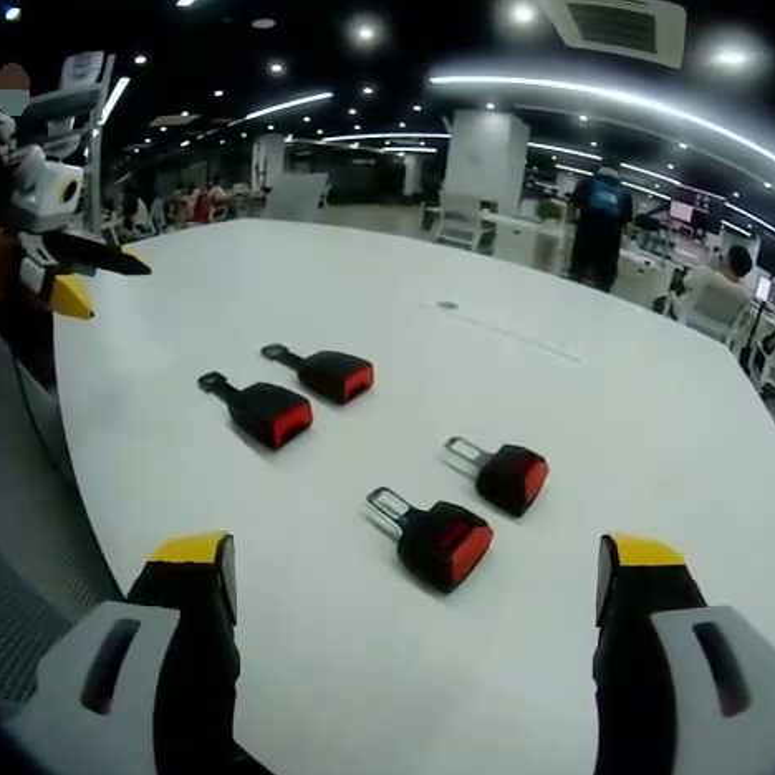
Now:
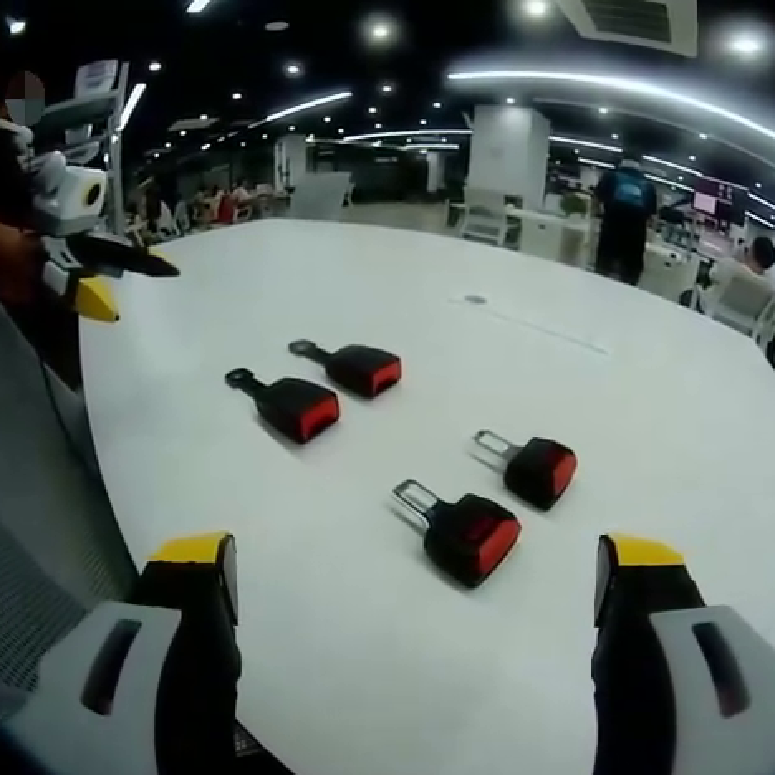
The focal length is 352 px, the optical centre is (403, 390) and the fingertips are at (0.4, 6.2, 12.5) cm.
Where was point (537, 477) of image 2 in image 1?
[508, 484]
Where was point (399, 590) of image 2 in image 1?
[375, 597]
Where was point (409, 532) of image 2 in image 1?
[383, 539]
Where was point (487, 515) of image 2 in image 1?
[460, 522]
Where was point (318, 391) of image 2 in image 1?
[291, 397]
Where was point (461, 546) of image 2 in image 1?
[435, 552]
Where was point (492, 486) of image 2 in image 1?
[464, 492]
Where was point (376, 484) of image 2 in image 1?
[349, 491]
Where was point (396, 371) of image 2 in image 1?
[368, 377]
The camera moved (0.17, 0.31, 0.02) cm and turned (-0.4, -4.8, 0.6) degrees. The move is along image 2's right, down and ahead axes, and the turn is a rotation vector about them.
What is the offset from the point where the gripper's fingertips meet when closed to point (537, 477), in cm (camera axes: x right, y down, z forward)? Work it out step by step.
Same point in image 1: (508, 484)
Lens distortion: small
Corrected for the turn = (508, 484) rotated by (0.4, 4.8, -0.6) degrees = (542, 483)
Shift in y = 483 - 477 = 6 px, too small to triangulate
Depth by eye ≈ 23.4 cm
Right of the camera ≈ 9.6 cm
Down from the camera ≈ 6.3 cm
Offset = (right, down, depth) - fingertips = (9.6, 6.3, 23.4) - (0.4, 6.2, 12.5) = (9.2, 0.1, 10.9) cm
Would closing now pinch that exact spot? no
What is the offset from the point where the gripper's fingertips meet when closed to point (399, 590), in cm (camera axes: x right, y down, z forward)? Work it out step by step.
Same point in image 1: (375, 597)
Lens distortion: too large to triangulate
Depth by eye ≈ 18.2 cm
Right of the camera ≈ -0.2 cm
Down from the camera ≈ 11.7 cm
Offset = (right, down, depth) - fingertips = (-0.2, 11.7, 18.2) - (0.4, 6.2, 12.5) = (-0.6, 5.5, 5.7) cm
Would closing now pinch that exact spot? no
